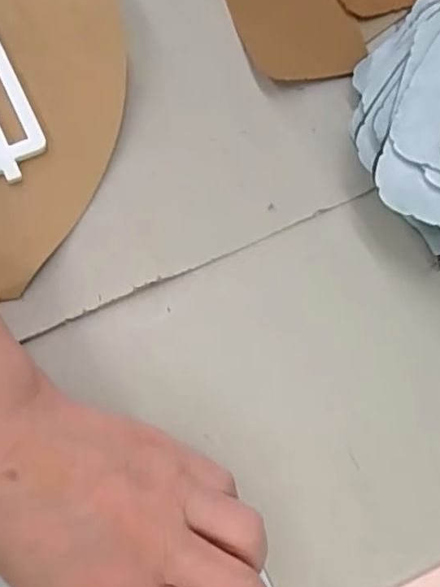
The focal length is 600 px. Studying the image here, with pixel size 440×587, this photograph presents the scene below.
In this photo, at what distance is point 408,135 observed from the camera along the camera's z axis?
0.978 feet

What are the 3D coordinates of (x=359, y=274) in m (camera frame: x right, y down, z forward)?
(0.073, -0.011, 0.326)

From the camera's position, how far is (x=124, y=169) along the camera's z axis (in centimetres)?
33.1

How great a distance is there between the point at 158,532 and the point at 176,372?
0.088 meters

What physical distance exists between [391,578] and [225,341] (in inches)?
5.07

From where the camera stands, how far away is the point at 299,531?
28.6cm

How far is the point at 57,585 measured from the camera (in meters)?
0.216

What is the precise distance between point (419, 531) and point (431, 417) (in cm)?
5.3

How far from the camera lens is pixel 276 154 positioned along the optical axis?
0.342 meters

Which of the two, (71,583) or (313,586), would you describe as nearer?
(71,583)

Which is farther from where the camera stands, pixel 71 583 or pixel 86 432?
pixel 86 432

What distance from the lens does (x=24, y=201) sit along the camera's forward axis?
0.315m

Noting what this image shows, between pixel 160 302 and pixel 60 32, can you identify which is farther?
pixel 60 32

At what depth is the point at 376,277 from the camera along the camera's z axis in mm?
327

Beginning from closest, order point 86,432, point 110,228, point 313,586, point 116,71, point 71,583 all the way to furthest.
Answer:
1. point 71,583
2. point 86,432
3. point 313,586
4. point 110,228
5. point 116,71

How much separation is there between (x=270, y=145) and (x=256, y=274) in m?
0.078

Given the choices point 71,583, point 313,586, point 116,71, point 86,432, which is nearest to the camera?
point 71,583

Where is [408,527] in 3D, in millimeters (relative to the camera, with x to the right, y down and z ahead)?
(85, 107, 291)

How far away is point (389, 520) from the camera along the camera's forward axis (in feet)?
0.954

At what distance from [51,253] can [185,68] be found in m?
0.144

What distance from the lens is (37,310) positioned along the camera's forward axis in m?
0.297

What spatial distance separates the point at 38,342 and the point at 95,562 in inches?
4.50

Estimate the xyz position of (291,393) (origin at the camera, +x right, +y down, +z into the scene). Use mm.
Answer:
(34, 49, 304)
